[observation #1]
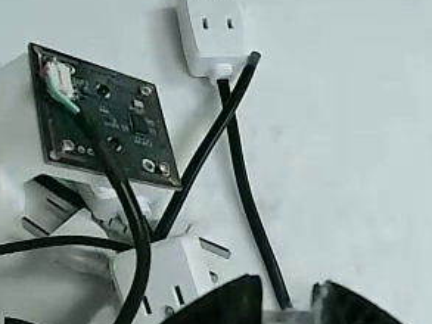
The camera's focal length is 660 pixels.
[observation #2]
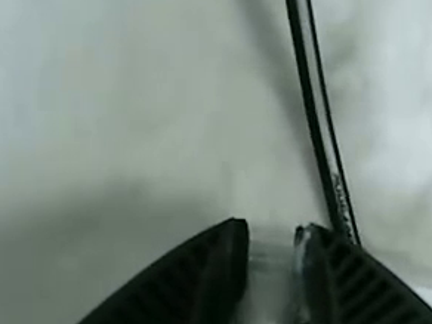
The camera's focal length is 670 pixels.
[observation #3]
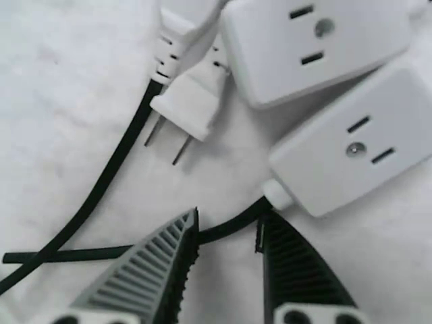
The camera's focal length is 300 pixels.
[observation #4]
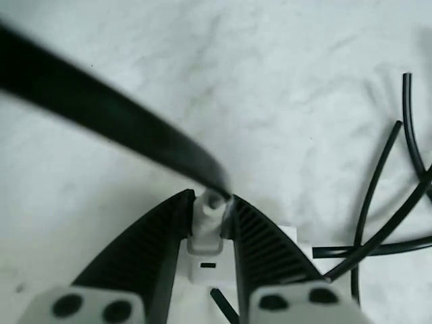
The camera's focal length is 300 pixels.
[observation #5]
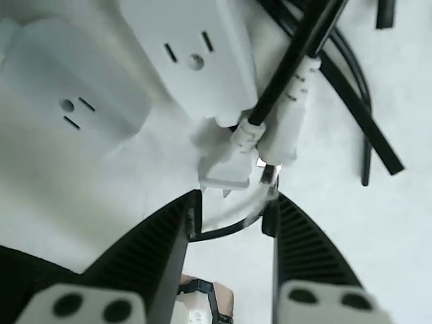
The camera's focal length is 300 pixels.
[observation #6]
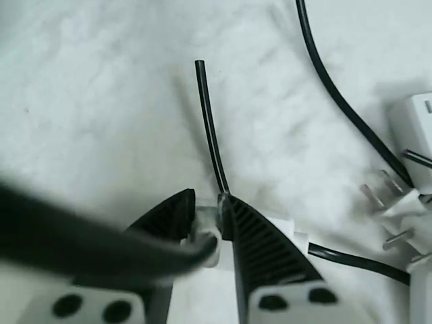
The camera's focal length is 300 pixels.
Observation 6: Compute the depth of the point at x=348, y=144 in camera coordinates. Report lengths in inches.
6.5
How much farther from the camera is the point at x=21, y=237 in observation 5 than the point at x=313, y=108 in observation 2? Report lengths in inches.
3.1
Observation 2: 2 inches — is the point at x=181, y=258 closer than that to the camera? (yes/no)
no
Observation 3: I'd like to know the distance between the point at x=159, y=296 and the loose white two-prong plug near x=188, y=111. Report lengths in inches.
2.3
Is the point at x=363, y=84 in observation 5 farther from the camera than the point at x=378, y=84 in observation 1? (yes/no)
no
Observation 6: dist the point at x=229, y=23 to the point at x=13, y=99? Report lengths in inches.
5.2
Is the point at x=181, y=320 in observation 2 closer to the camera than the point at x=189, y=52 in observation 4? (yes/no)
yes
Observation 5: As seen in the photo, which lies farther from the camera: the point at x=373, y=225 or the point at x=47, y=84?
point at x=373, y=225
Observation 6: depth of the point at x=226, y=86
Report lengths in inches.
6.8
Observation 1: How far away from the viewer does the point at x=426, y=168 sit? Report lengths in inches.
12.8
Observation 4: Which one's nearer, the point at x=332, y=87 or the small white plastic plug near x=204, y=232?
small white plastic plug near x=204, y=232
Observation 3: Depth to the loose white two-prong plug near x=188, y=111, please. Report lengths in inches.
4.1
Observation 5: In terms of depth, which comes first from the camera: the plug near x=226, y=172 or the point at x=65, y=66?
point at x=65, y=66
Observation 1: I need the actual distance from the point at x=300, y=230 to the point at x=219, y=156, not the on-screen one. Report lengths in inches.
2.0
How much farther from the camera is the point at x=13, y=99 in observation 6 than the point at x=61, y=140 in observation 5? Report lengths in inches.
0.9
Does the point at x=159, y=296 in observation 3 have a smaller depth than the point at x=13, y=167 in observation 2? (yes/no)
yes
